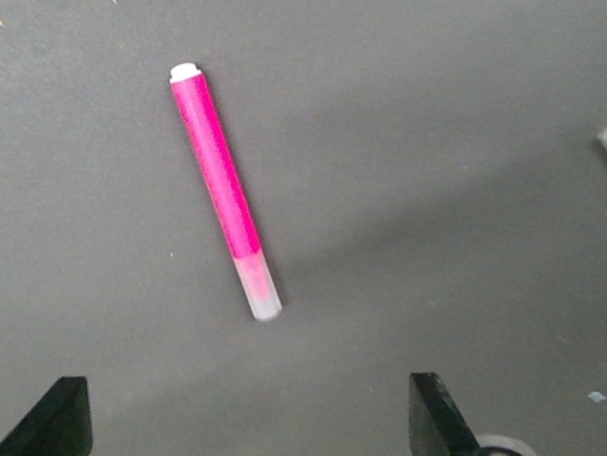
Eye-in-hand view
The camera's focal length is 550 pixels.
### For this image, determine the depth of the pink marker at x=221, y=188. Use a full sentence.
From the lens, the pink marker at x=221, y=188 is about 27.2 centimeters away.

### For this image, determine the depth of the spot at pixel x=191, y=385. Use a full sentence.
From the lens, the spot at pixel x=191, y=385 is about 31.0 centimeters away.

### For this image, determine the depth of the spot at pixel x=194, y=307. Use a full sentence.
From the lens, the spot at pixel x=194, y=307 is about 29.7 centimeters away.

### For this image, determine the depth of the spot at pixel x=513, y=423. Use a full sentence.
From the lens, the spot at pixel x=513, y=423 is about 33.7 centimeters away.

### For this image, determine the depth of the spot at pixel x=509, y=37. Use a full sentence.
From the lens, the spot at pixel x=509, y=37 is about 27.3 centimeters away.

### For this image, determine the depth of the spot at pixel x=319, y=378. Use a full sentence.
From the lens, the spot at pixel x=319, y=378 is about 31.7 centimeters away.

